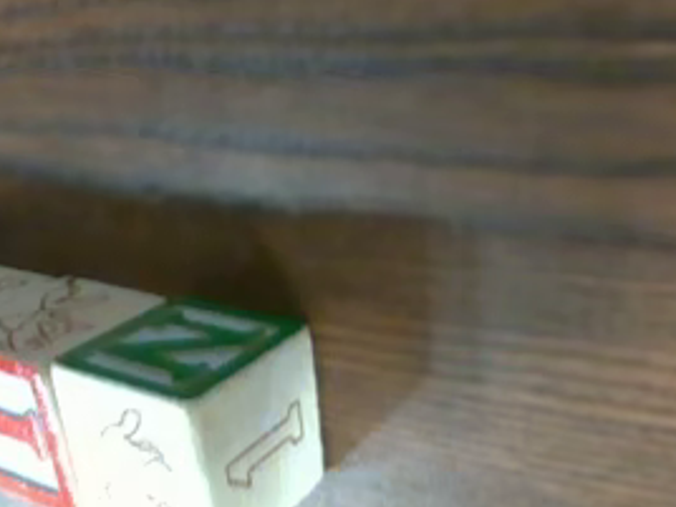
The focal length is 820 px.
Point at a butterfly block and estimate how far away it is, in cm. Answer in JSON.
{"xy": [187, 397], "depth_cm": 11.4}
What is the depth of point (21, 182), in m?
0.158
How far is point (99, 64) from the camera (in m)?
0.135
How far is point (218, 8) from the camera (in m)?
0.119
